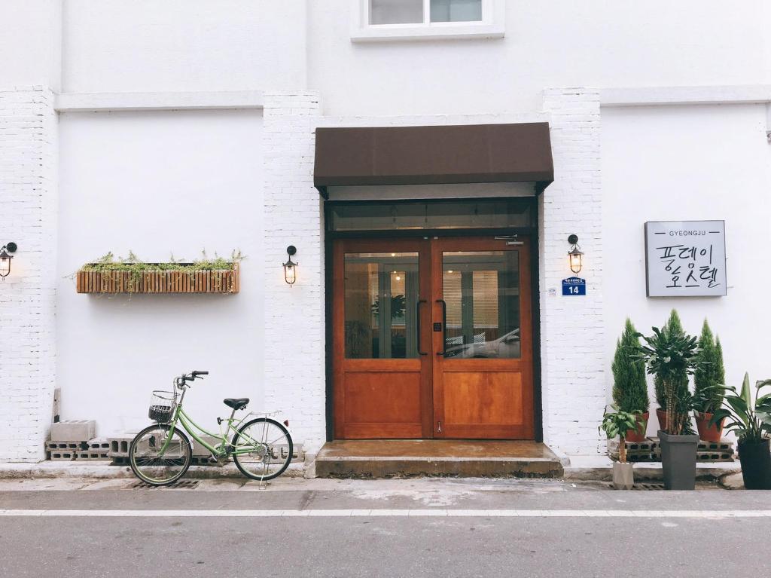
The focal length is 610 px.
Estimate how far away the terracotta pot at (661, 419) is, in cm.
701.6
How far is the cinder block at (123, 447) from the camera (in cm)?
721.5
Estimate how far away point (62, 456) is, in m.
7.391
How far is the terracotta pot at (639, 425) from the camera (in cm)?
704.7
